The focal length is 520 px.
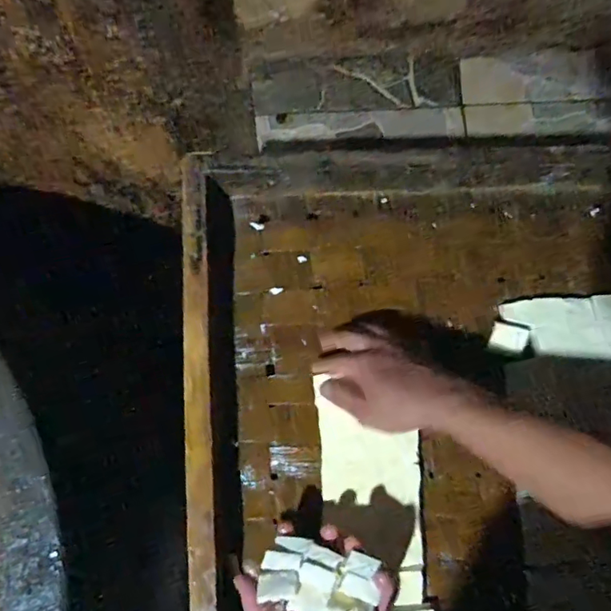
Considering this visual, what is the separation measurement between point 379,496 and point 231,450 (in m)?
0.167

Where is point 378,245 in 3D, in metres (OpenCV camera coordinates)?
(0.090, -0.069, 0.628)

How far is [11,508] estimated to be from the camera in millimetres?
640

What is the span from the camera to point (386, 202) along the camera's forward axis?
2.047 ft

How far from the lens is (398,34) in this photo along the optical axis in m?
0.822

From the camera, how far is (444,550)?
0.512 meters

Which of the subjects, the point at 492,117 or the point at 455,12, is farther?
the point at 492,117

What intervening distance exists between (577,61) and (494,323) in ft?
1.444

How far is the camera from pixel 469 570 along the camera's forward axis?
50.6cm

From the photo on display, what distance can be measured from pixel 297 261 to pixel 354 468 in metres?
0.245

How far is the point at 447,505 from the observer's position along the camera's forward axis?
20.70 inches

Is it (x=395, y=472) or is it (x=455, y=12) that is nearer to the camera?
(x=395, y=472)

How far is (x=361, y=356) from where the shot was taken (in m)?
0.512

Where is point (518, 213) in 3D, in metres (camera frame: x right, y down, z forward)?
(0.247, -0.103, 0.600)

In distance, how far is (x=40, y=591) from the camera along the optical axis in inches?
24.12

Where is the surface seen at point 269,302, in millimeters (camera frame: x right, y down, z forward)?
(-40, 0, 604)

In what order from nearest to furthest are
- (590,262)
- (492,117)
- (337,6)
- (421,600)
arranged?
(421,600), (590,262), (337,6), (492,117)

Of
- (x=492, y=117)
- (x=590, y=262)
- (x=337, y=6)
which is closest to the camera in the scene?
(x=590, y=262)

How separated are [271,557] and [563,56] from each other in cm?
77.7

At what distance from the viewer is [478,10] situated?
0.812m

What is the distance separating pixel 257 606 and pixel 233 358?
0.256m

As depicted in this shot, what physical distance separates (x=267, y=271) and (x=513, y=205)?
11.54 inches

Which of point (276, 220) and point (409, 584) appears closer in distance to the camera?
point (409, 584)
